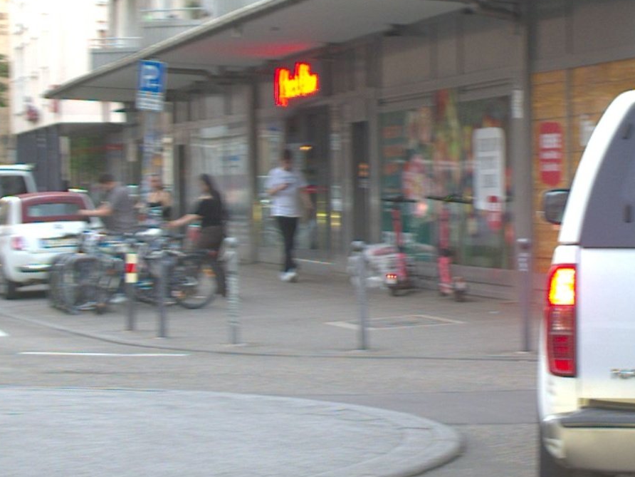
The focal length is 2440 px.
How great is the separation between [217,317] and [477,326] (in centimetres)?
448

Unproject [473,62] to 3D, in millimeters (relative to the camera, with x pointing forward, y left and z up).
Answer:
(29687, -1895, 2122)

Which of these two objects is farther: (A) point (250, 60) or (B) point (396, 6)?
(A) point (250, 60)

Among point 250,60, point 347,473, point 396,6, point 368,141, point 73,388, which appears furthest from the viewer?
point 250,60

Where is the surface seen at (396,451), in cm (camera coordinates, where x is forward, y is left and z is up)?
(1222, -39, -106)

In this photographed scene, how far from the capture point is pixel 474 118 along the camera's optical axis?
2949cm

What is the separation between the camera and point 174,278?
29.3 meters

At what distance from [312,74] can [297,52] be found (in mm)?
550

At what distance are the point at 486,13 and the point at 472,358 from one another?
854 cm

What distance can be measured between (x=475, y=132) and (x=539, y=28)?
308cm

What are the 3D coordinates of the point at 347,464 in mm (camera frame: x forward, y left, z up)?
(11534, -142, -1059)

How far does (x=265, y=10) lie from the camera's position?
36.9 meters

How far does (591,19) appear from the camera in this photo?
25109 mm

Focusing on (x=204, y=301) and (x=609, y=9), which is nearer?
(x=609, y=9)

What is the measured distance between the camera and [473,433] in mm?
13092

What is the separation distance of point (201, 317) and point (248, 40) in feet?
33.1

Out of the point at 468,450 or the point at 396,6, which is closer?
the point at 468,450

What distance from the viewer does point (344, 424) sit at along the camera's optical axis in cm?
1352

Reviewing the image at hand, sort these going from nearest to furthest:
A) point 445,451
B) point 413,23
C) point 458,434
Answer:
point 445,451 < point 458,434 < point 413,23

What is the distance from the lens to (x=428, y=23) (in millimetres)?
31446

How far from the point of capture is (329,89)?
37060 millimetres

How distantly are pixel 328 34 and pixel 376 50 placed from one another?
28.4 inches

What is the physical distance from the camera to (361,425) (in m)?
13.5
